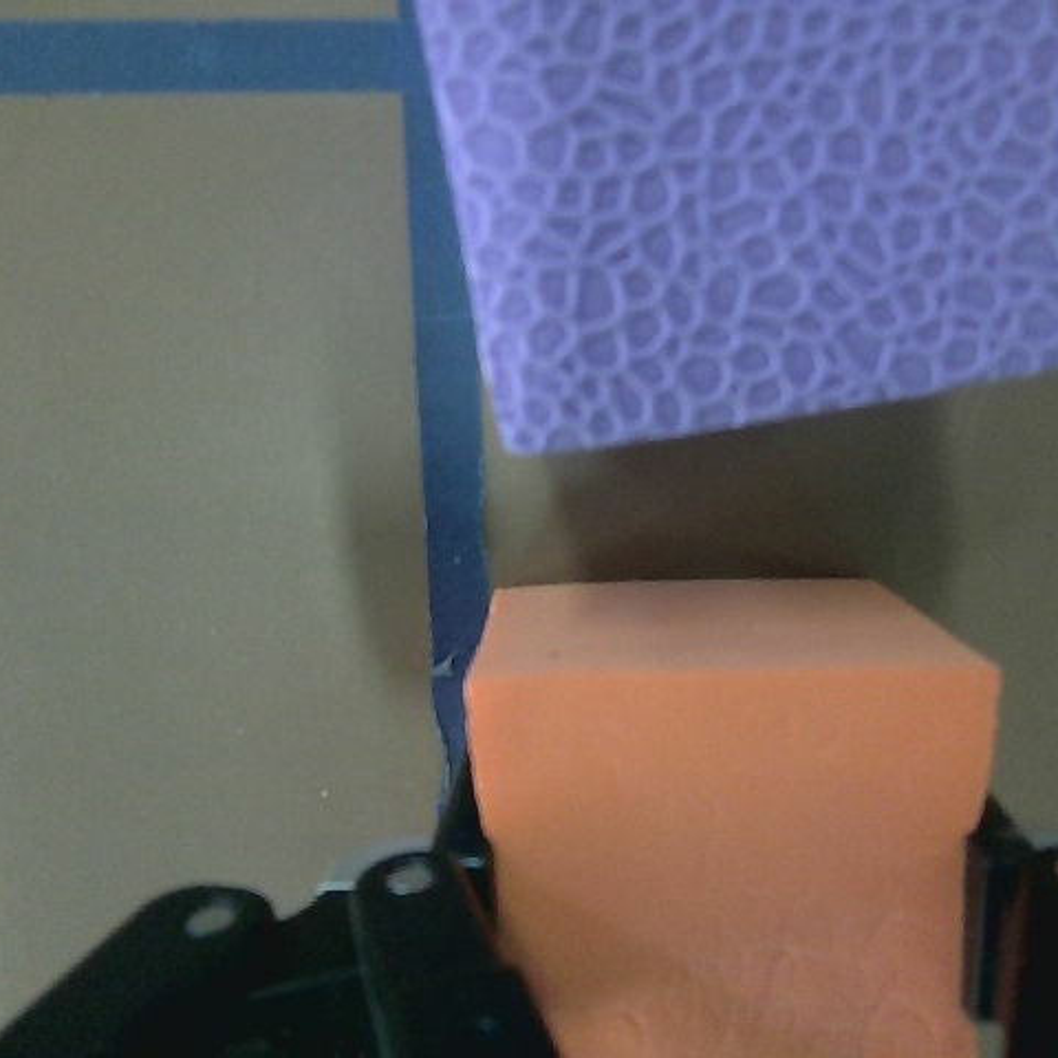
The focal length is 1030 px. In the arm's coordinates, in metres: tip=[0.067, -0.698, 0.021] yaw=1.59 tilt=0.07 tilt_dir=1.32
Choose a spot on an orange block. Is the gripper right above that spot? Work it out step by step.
Orange block: at (732, 772)
Spot straight below the gripper: (709, 775)
Error right in the picture ≈ -0.002 m
Error up in the picture ≈ 0.019 m
Picture right, in the arm's axes = (cos(yaw), sin(yaw)) = (cos(1.59), sin(1.59)) = (-0.019, 1.000)
Picture up, in the arm's axes = (-sin(yaw), cos(yaw)) = (-1.000, -0.019)
Move = error right × picture right + error up × picture up = -0.002 × (-0.019, 1.000) + 0.019 × (-1.000, -0.019) = (-0.019, -0.002) m
Target = tip + move = (0.067, -0.698) + (-0.019, -0.002) = (0.048, -0.700) m
Length of the move = √((-0.019)² + (-0.002)²) = 0.019 m
Lined up (within 0.02 m)? 0.019 < 0.02, so yes
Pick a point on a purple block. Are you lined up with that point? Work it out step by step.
Purple block: at (741, 214)
Spot straight below the gripper: (709, 775)
Error right in the picture ≈ -0.002 m
Error up in the picture ≈ 0.080 m
Picture right, in the arm's axes = (cos(yaw), sin(yaw)) = (cos(1.59), sin(1.59)) = (-0.019, 1.000)
Picture up, in the arm's axes = (-sin(yaw), cos(yaw)) = (-1.000, -0.019)
Move = error right × picture right + error up × picture up = -0.002 × (-0.019, 1.000) + 0.080 × (-1.000, -0.019) = (-0.080, -0.004) m
Target = tip + move = (0.067, -0.698) + (-0.080, -0.004) = (-0.013, -0.702) m
Length of the move = √((-0.080)² + (-0.004)²) = 0.080 m
Lined up (within 0.02 m)? 0.080 ≥ 0.02, so no
